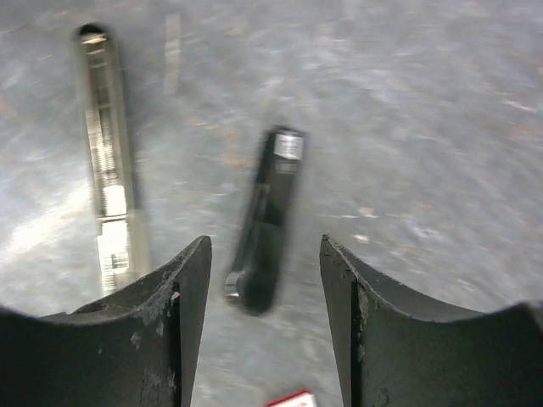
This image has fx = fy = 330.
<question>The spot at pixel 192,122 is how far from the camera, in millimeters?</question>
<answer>277 millimeters</answer>
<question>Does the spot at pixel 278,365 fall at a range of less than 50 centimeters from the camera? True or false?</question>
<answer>true</answer>
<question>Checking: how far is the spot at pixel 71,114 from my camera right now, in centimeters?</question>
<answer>25.8 centimeters</answer>
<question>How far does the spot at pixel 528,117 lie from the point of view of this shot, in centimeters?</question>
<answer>35.3 centimeters</answer>
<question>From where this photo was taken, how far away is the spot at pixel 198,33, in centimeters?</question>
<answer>28.2 centimeters</answer>
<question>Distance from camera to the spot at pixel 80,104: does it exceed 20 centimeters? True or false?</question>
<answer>true</answer>
